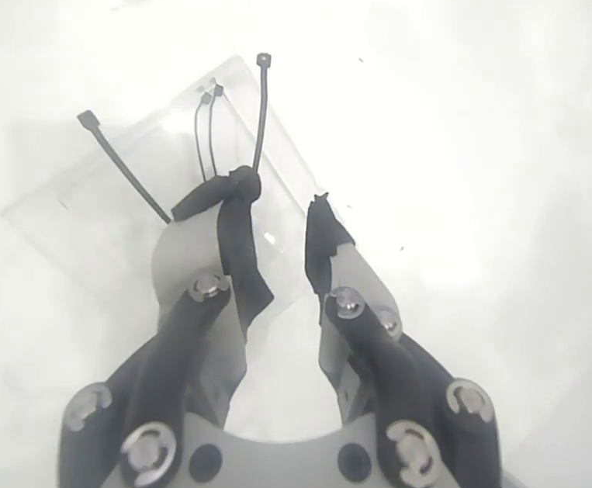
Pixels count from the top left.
> Estimate how far the spot at (551, 74) lies from the spot at (343, 152) in the physical scene.
approx. 15.9 cm
> I want to know how far the spot at (561, 377) is from the camera.
approx. 30.7 cm
> What's the distance from my viewpoint to the spot at (553, 378)?
approx. 30.4 cm
> depth of the spot at (551, 74)
approx. 22.3 cm
> I need the actual distance from the spot at (78, 65) to the spot at (553, 378), not the on-screen one.
approx. 39.3 cm
> Camera distance of the spot at (277, 323)?
approx. 20.0 cm
> What's the 3D distance the spot at (277, 323) to the spot at (561, 377)?
approx. 26.6 cm
> Range to the spot at (78, 65)?
approx. 13.4 cm
